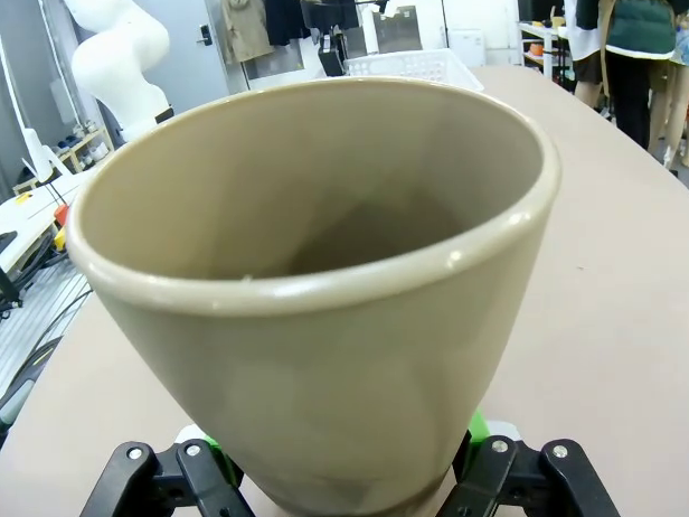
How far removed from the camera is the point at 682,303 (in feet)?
0.661

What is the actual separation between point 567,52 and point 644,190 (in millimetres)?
2504

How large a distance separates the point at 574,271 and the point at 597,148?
23.4cm

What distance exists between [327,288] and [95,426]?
0.835 ft

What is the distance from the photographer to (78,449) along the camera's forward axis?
20.0 cm

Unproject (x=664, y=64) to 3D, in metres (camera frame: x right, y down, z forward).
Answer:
(1.433, -0.889, 1.257)

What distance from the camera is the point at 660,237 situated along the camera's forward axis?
25.4cm

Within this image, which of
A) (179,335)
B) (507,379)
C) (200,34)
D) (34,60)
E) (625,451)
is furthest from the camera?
(200,34)

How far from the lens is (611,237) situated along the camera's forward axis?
0.268 m

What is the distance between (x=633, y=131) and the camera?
1397 millimetres

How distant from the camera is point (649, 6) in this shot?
102.6 centimetres

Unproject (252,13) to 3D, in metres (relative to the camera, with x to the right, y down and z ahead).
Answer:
(-0.849, -2.247, 3.199)

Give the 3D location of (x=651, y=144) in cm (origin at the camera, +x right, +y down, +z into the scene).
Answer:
(161.8, -61.6, 165.2)

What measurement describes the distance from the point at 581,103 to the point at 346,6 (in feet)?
1.235

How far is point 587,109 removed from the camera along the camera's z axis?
0.492 meters

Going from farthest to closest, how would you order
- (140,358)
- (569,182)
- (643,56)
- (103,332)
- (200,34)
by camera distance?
1. (200,34)
2. (643,56)
3. (569,182)
4. (103,332)
5. (140,358)

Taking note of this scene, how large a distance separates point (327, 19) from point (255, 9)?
3.388m

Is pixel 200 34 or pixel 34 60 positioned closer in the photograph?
pixel 34 60

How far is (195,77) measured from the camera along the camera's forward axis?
3.359 metres

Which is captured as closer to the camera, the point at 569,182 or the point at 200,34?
the point at 569,182

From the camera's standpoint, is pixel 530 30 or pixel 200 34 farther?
pixel 200 34

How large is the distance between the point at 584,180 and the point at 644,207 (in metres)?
0.067

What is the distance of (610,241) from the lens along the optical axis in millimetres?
265
